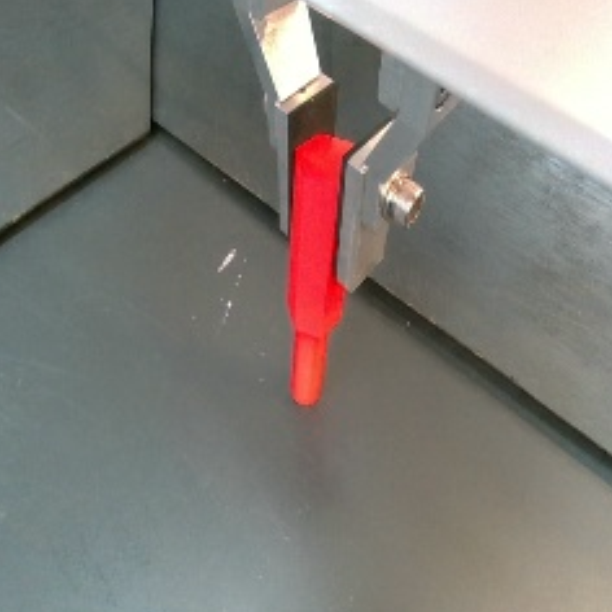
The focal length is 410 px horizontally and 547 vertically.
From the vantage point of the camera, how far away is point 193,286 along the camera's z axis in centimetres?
23.6

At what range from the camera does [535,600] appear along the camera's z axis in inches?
6.11

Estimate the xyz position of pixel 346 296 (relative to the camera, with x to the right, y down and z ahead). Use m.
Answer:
(0.023, -0.004, 0.235)

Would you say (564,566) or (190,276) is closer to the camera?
(564,566)

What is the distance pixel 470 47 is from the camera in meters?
0.074

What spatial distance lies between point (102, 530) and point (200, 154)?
199 mm

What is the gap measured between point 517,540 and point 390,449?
5.8 cm

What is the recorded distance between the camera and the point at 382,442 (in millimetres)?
188

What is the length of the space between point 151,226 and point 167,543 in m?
0.154

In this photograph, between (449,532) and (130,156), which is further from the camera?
(130,156)

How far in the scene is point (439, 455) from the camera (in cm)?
18.6

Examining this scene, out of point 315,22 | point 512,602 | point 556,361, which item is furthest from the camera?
point 315,22

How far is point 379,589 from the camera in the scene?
15.6 centimetres

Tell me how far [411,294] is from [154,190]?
0.594ft

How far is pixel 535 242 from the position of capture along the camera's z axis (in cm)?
19.4

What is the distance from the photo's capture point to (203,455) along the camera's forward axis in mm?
183

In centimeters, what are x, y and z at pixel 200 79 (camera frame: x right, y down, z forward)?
(-7.5, -12.1, 29.0)

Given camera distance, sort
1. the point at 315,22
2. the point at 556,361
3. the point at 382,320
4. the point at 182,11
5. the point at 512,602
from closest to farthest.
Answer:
1. the point at 512,602
2. the point at 556,361
3. the point at 382,320
4. the point at 315,22
5. the point at 182,11

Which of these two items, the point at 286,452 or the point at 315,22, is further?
the point at 315,22

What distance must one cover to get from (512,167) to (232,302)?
154 millimetres

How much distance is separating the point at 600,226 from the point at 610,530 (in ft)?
0.325

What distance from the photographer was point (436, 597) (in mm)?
155

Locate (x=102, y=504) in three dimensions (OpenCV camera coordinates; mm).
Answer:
(-87, 64, 170)
